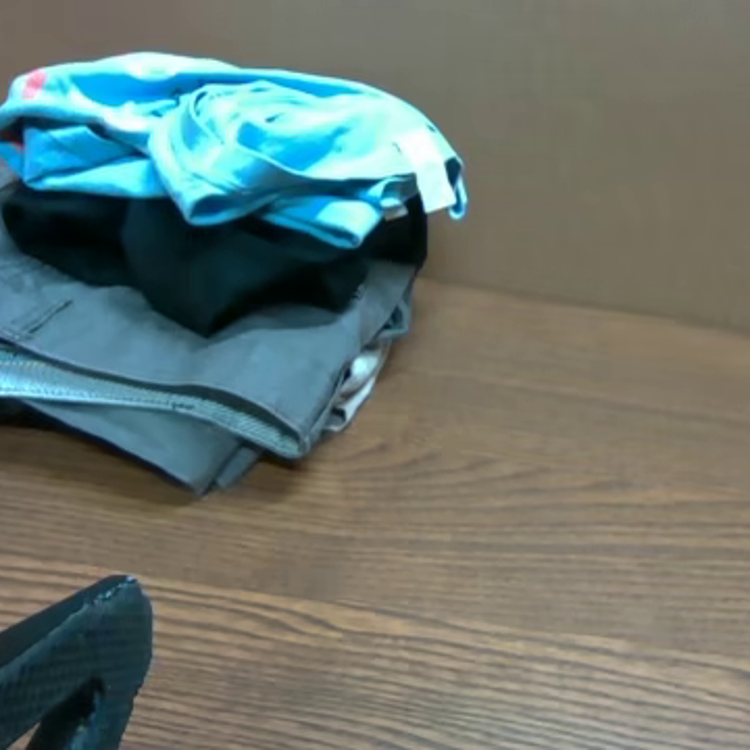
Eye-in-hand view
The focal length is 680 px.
How far ahead, along the approach direction, is the blue cloth located at [273, 144] from the gripper fingers?
[A] 11 inches
[B] 17 inches
[C] 5 inches
[D] 7 inches
A
What's the sideways correction so the jaws line up with the black cloth located at [209, 271]?
[A] 5 inches to the right
[B] 5 inches to the left
B
For the blue cloth located at [273, 144], give the up-or-down offset from the gripper's boresight in the wrist image.
[A] 1 inch up
[B] 1 inch down
A
In the direction the fingers point, how far is the black cloth located at [209, 271] ahead of the jaws?
[A] 4 inches
[B] 10 inches
B
How far away does the small white tag located at [417, 146] sit from the point where this was shot?
[A] 15 inches
[B] 26 inches
A
In the photo, does the small white tag located at [417, 146] appear to the left of the hand?
[A] Yes
[B] No
A
The blue cloth located at [273, 144] - right of the hand or not?
[A] Yes
[B] No
B
